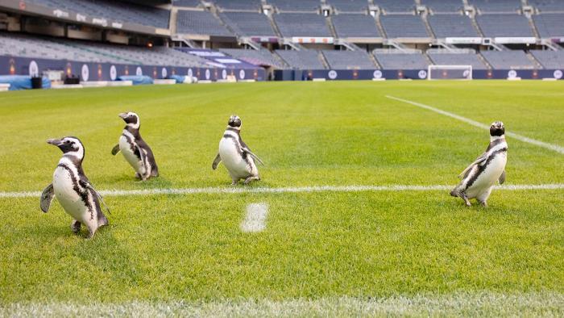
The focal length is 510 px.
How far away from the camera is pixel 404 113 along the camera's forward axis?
11.4m

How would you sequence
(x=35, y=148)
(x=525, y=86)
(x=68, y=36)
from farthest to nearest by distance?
(x=68, y=36), (x=525, y=86), (x=35, y=148)

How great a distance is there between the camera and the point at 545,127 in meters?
8.27

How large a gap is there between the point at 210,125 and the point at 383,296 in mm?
7436

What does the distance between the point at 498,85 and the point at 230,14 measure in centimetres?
4678

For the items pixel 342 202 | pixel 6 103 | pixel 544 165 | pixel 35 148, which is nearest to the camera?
pixel 342 202

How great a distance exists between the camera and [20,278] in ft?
7.49

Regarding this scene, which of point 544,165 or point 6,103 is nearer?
point 544,165

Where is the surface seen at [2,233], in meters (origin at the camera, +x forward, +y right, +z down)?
(2.97, -1.63, 0.43)

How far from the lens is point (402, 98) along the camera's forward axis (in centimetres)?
1708

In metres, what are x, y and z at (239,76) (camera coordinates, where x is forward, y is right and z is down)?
(53.72, -4.46, -8.70)

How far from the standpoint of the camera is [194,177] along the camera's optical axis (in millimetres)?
4664

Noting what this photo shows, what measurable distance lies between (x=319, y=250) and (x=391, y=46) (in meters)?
71.1

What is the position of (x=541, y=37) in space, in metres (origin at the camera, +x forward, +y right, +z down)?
(68.62, 34.98, -16.33)

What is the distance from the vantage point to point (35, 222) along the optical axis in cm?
323

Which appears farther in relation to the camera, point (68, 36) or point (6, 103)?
point (68, 36)

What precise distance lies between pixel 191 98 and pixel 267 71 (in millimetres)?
44364

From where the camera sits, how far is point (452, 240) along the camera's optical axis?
109 inches

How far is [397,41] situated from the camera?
6931 centimetres

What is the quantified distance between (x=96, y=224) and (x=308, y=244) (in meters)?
1.24

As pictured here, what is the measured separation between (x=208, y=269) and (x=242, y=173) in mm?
1921

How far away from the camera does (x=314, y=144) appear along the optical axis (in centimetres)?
687

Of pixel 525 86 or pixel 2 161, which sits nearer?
pixel 2 161
